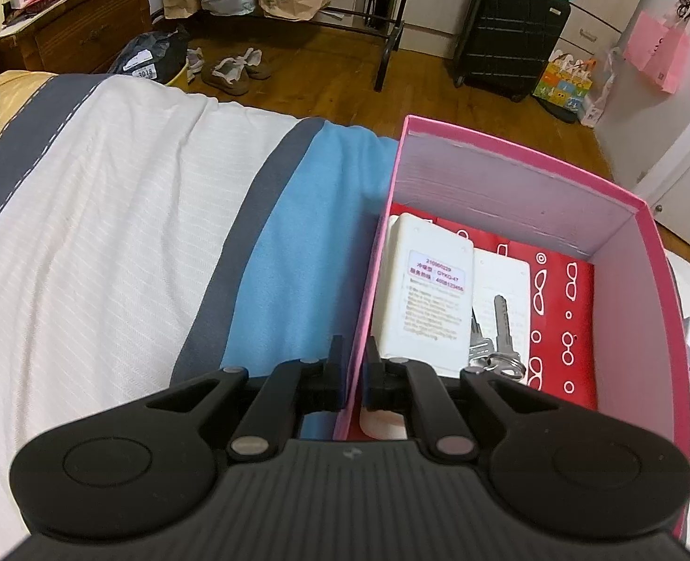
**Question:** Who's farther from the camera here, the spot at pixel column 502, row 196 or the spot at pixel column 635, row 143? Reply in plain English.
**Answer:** It would be the spot at pixel column 635, row 143.

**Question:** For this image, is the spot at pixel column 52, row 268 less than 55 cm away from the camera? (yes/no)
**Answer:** Yes.

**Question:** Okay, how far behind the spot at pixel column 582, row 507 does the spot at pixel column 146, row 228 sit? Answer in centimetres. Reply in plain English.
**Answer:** I'd say 21.8 cm.

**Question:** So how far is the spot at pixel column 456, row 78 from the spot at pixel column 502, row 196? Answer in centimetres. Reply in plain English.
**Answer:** I'd say 124.7 cm.

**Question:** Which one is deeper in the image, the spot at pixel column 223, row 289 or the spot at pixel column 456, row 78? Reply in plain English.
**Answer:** Looks like the spot at pixel column 456, row 78.

